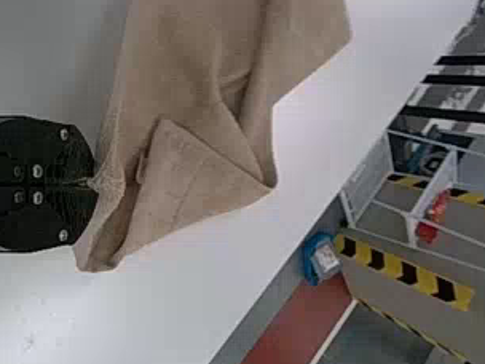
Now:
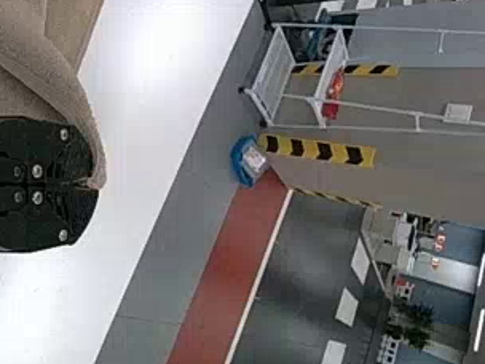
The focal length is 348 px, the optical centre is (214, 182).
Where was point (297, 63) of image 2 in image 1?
[395, 171]
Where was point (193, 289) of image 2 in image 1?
out of view
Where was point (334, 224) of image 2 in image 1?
[393, 353]
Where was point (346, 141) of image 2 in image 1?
[438, 270]
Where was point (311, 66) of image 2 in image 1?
[410, 178]
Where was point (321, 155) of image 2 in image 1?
[404, 277]
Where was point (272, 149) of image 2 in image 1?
[347, 252]
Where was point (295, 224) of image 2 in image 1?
[351, 341]
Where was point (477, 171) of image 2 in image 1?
out of view
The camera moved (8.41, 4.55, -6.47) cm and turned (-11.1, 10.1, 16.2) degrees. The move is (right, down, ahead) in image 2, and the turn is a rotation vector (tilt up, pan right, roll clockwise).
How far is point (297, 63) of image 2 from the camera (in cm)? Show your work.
Same point in image 1: (395, 171)
Lens distortion: small
Corrected for the turn = (395, 171) rotated by (11.1, -10.1, -16.2) degrees = (310, 66)
Shift in x = 310 - 297 = 13 px
Pixels from centre = 310 - 214 = 96 px
Depth = (focal length × move right - pixels from centre × move ahead) / shift = (348 × 8.41 - 96 × (-6.47)) / 13 = (2926.68 - (-621.12)) / 13 = 3547.8 / 13 = 272.9 cm
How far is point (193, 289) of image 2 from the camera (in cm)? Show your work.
Same point in image 1: out of view, so can't triangulate
Depth ≈ 219.3 cm
